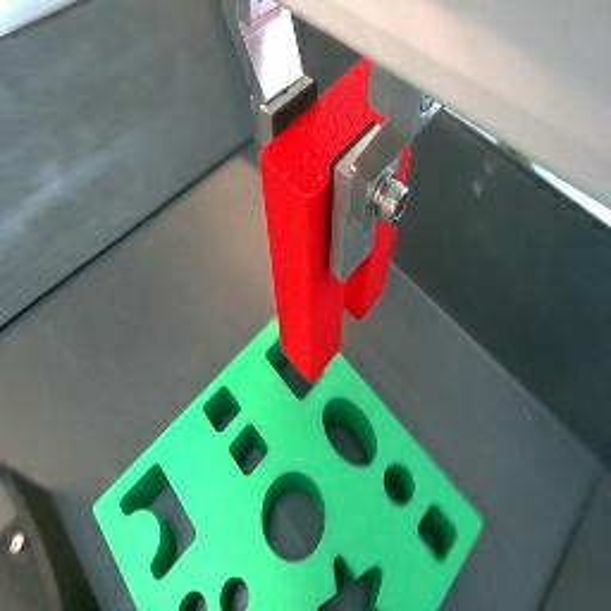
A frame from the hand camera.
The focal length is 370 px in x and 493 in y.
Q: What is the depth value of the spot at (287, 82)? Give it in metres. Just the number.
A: 0.129
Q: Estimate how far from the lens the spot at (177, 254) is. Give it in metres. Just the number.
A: 0.480
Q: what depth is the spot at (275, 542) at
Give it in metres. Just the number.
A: 0.339
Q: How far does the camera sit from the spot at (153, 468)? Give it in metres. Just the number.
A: 0.325
